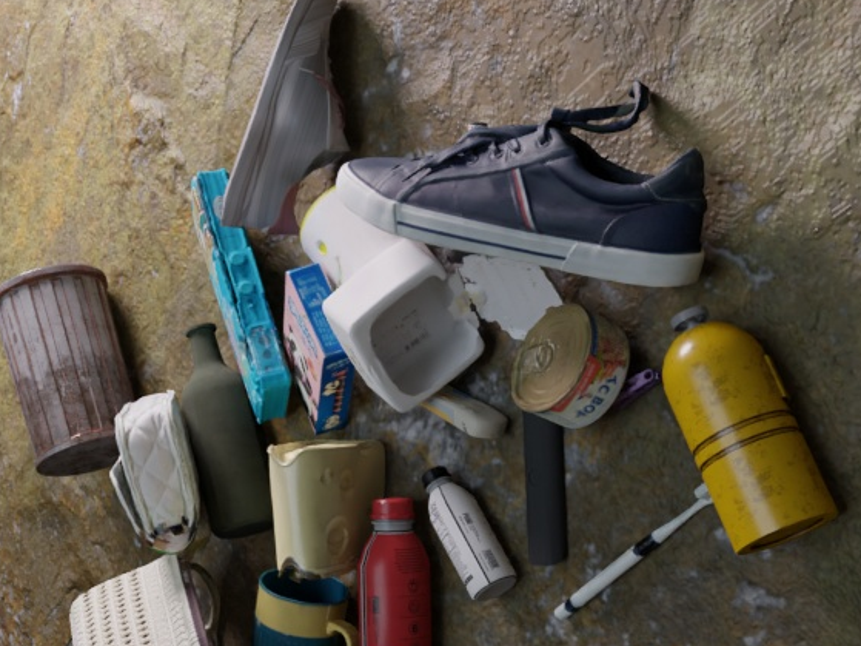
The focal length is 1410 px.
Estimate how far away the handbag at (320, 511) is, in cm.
123.0
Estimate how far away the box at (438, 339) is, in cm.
110.5
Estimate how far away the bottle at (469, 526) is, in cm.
115.2
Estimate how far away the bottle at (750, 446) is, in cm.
93.9
